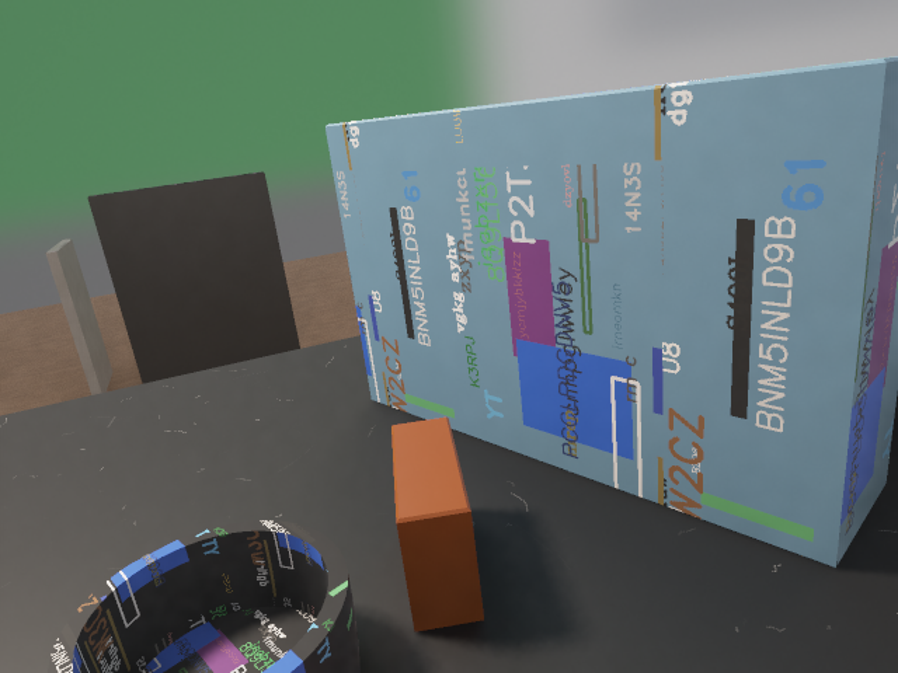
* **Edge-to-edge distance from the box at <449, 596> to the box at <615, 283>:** 4 centimeters
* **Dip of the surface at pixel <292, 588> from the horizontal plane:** 86 degrees
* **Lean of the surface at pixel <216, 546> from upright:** 1 degree
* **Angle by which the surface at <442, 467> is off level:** 0 degrees
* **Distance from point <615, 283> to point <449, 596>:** 10 centimeters
